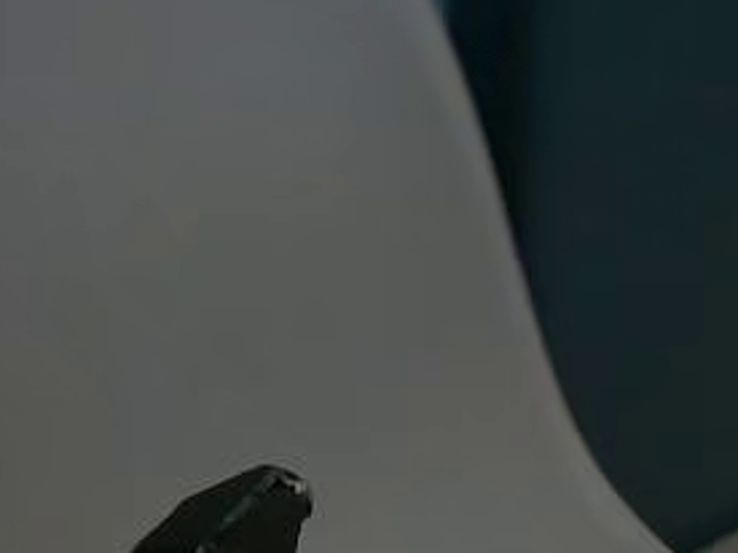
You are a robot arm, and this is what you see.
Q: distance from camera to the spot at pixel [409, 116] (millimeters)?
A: 524 millimeters or so.
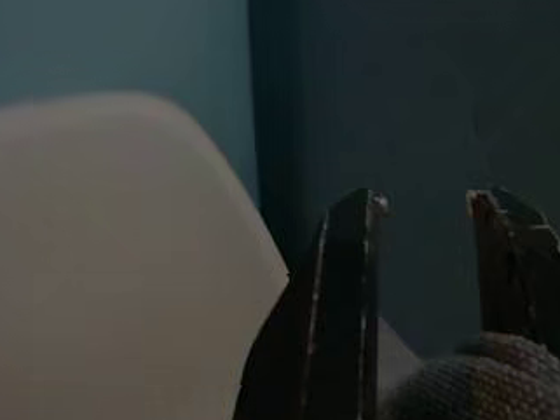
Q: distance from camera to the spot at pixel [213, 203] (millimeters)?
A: 610 millimeters or so.
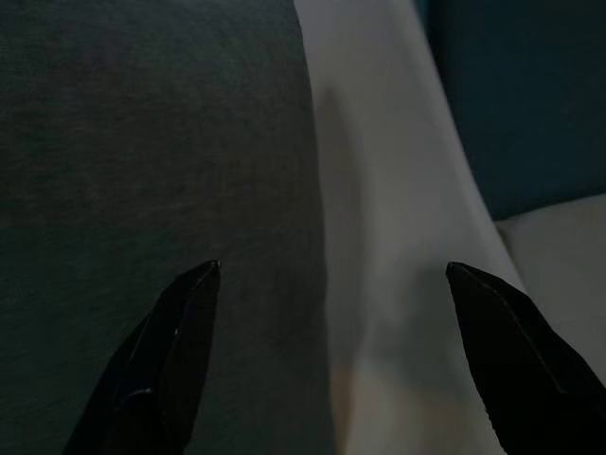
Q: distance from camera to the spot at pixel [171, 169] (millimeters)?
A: 155 millimeters or so.
